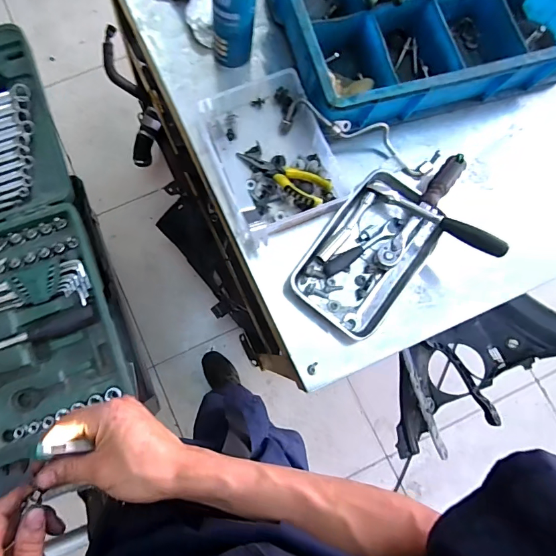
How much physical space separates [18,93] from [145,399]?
887 millimetres

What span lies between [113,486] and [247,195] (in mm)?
403

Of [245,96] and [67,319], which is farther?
[245,96]

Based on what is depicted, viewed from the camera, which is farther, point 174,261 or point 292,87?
point 174,261

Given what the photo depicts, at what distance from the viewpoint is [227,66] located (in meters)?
0.632

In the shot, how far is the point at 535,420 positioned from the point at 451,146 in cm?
125.4

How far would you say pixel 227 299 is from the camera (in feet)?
3.762

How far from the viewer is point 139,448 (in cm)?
33.0

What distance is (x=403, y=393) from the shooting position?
1.011 meters

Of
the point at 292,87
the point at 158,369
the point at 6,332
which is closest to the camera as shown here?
the point at 6,332

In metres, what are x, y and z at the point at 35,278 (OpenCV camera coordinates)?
(-0.353, 0.001, 0.532)

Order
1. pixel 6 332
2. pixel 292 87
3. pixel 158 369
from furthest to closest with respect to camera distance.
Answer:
pixel 158 369
pixel 292 87
pixel 6 332

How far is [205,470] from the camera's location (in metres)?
0.343

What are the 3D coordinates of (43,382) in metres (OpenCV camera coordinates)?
(-0.330, 0.147, 0.522)

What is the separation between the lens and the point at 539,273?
26.00 inches

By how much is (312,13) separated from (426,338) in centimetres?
70.6

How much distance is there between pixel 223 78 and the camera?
2.166 feet

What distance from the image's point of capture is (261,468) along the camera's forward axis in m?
0.361

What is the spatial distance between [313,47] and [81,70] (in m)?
1.248

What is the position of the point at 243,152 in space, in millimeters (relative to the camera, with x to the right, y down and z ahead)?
(-58, -195, 615)

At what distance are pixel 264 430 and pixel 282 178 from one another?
1.124 ft

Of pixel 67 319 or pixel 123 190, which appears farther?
pixel 123 190

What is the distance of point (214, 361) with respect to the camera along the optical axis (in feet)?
4.423
